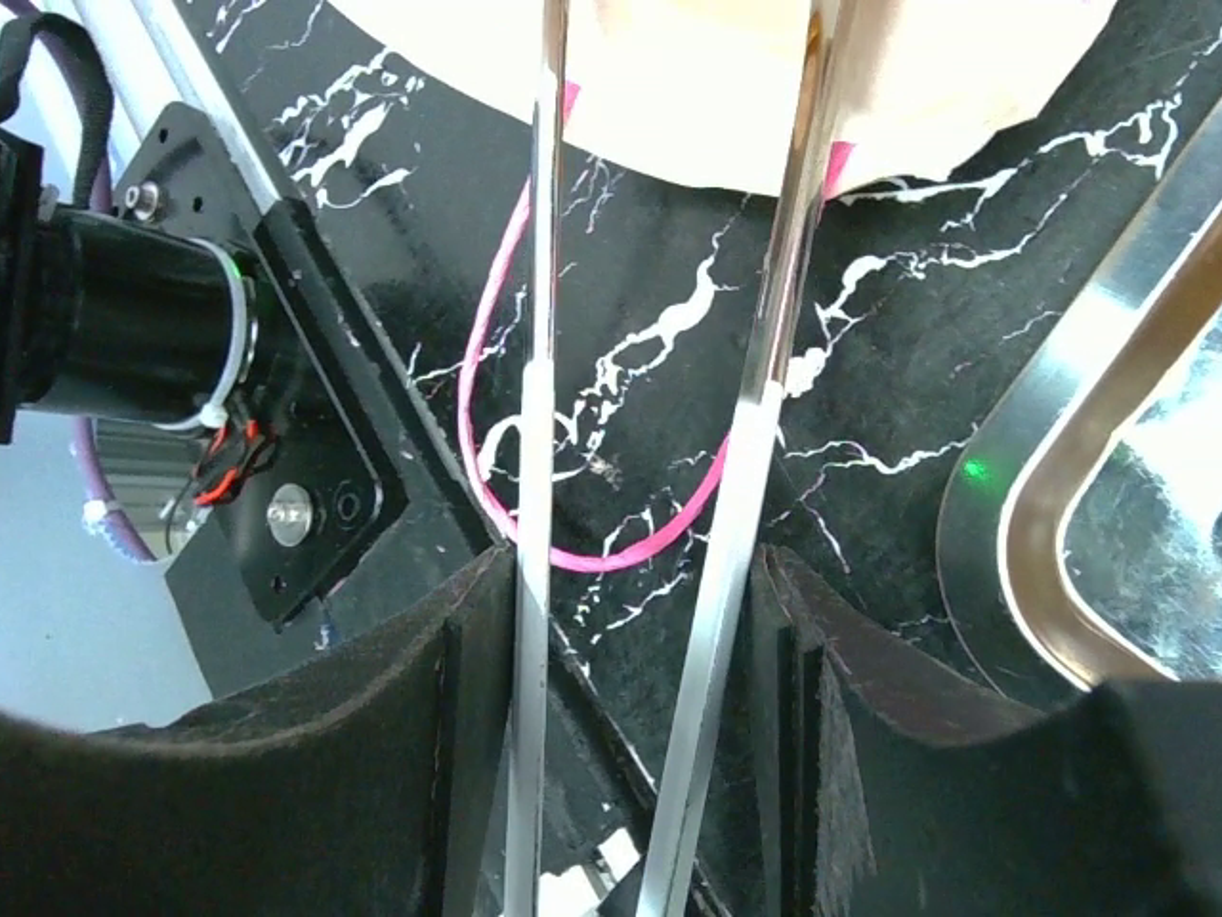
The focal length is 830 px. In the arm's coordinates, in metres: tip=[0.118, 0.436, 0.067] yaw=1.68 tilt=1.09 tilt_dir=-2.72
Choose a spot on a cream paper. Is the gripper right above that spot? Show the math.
Cream paper: at (680, 65)
Going straight down, the gripper lands at: (746, 564)
Gap right in the picture ≈ 0.011 m (measured parallel to the ground, though from here the point appears left of the landing spot)
Gap up in the picture ≈ 0.092 m
Picture right, in the arm's axes = (cos(yaw), sin(yaw)) = (cos(1.68), sin(1.68)) = (-0.109, 0.994)
Picture up, in the arm's axes = (-sin(yaw), cos(yaw)) = (-0.994, -0.109)
Move = gap right × picture right + gap up × picture up = 0.011 × (-0.109, 0.994) + 0.092 × (-0.994, -0.109) = (-0.093, 0.001) m
Goal = tip + move = (0.118, 0.436) + (-0.093, 0.001) = (0.025, 0.437) m
Distance to move = √((-0.093)² + 0.001²) = 0.093 m
Lined up (within 0.02 m)? 0.093 ≥ 0.02, so no
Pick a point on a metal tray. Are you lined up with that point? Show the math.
Metal tray: at (1135, 524)
Going straight down, the gripper lands at: (746, 564)
Gap right in the picture ≈ 0.079 m
Gap up in the picture ≈ 0.006 m
Picture right, in the arm's axes = (cos(yaw), sin(yaw)) = (cos(1.68), sin(1.68)) = (-0.109, 0.994)
Picture up, in the arm's axes = (-sin(yaw), cos(yaw)) = (-0.994, -0.109)
Move = gap right × picture right + gap up × picture up = 0.079 × (-0.109, 0.994) + 0.006 × (-0.994, -0.109) = (-0.015, 0.078) m
Goal = tip + move = (0.118, 0.436) + (-0.015, 0.078) = (0.103, 0.514) m
Distance to move = √((-0.015)² + 0.078²) = 0.079 m
Lined up (within 0.02 m)? 0.079 ≥ 0.02, so no
